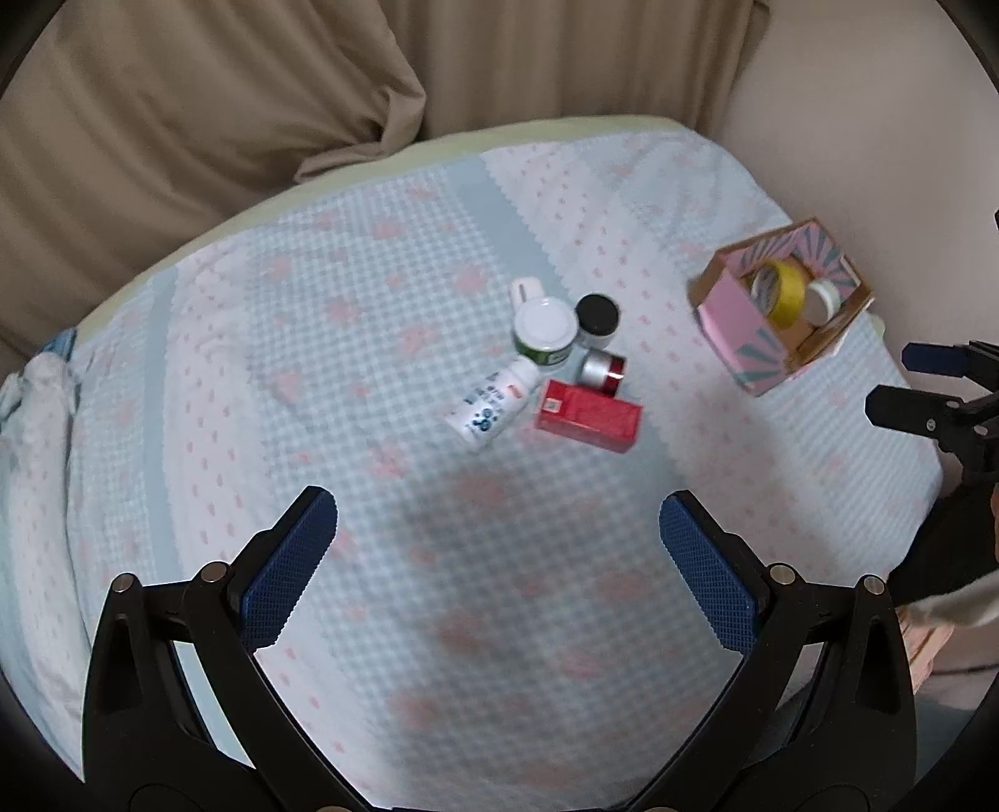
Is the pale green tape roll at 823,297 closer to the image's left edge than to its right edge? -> no
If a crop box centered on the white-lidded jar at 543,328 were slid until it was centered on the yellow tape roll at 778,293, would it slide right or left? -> right
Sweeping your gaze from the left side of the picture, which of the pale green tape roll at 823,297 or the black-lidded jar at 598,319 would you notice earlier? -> the black-lidded jar
